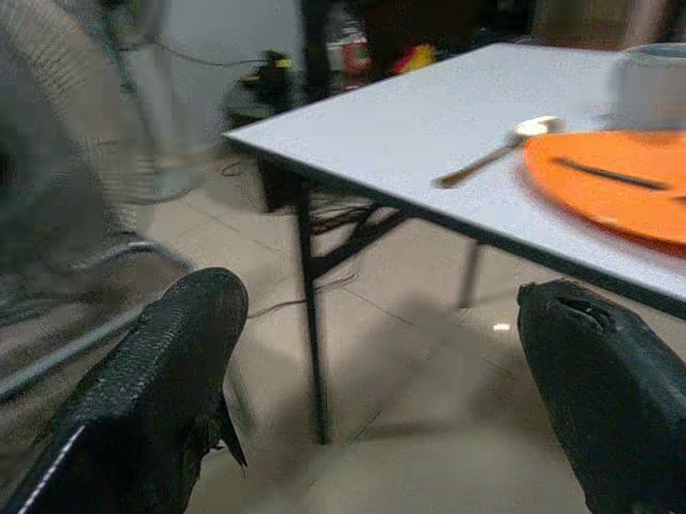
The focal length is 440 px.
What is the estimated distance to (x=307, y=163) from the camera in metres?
0.472

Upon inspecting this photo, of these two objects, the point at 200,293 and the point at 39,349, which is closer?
the point at 200,293

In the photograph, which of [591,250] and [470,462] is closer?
[591,250]

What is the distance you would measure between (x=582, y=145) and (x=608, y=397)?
0.432m

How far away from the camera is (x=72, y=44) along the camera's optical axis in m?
0.578

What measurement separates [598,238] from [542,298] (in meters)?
0.286

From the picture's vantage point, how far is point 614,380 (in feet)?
0.221

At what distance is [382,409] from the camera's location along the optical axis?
0.983 m

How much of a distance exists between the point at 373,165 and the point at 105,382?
42.1 centimetres

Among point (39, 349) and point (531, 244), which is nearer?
point (531, 244)

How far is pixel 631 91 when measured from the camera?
453 mm

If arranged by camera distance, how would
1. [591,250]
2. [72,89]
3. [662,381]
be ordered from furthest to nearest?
[72,89] > [591,250] > [662,381]

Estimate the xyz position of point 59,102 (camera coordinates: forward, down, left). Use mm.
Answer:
(577, -205, 381)

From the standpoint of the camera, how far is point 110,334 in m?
0.641

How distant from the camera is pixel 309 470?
886mm

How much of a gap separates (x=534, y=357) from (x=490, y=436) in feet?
3.023

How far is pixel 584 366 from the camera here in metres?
0.074

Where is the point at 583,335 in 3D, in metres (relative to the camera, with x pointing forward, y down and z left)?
(0.074, 0.014, -0.040)

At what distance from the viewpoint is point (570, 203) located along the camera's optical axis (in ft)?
1.156

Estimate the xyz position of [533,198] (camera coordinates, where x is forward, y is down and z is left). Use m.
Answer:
(0.383, -0.051, -0.164)

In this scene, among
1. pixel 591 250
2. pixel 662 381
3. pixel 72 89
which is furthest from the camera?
pixel 72 89

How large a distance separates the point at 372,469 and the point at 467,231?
681 mm

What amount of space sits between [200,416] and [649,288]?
30.7cm
